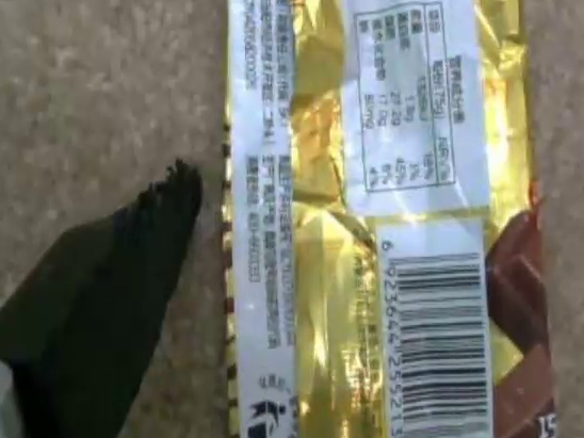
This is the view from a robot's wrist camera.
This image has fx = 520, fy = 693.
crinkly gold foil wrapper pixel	(382, 157)
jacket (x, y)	not visible
